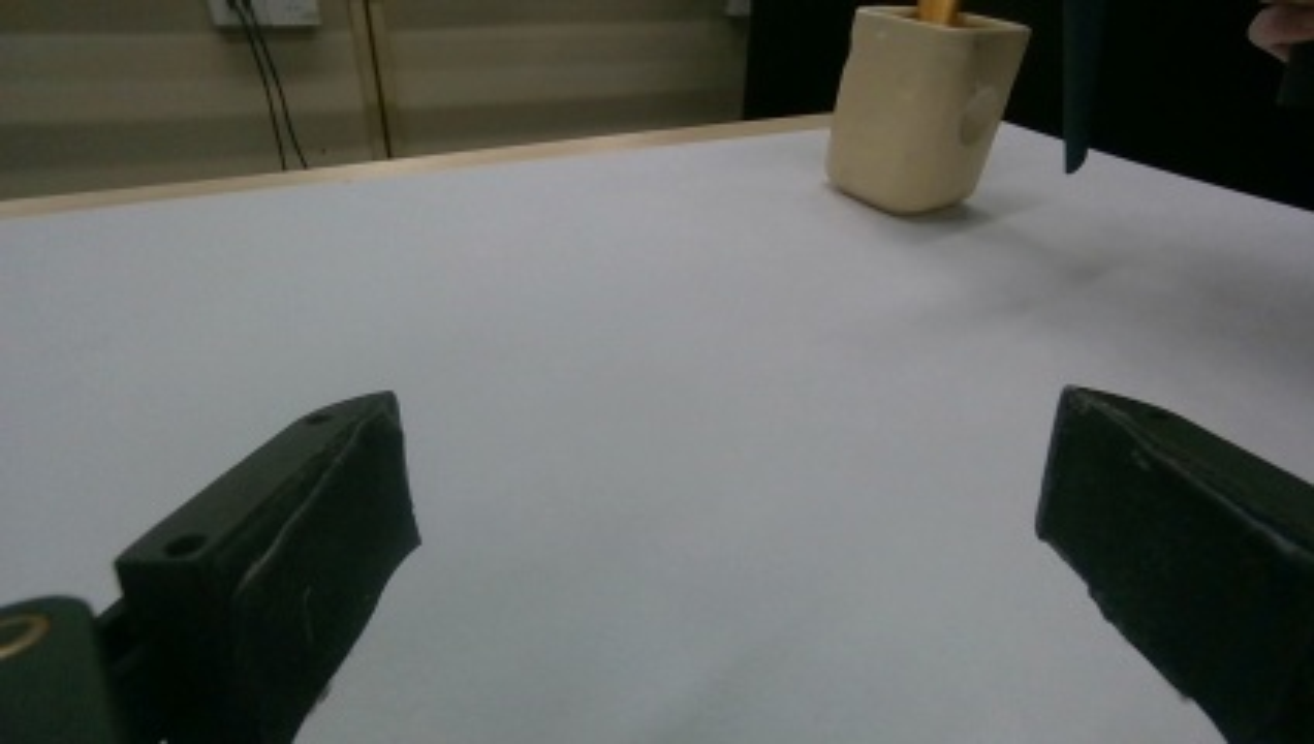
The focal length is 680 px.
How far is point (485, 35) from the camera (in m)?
1.425
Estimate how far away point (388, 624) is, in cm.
17.0
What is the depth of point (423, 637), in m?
0.168
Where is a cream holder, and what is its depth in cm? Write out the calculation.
Pixel: (918, 106)
Edges: (840, 79), (996, 131)
Size in pixels = √((996 − 840)² + (131 − 79)²) = 164 px
Physical size ≈ 10.1 cm
Distance from the camera = focal length × physical size ÷ size in pixels = 680 × 10.1 ÷ 164 = 41.9 cm
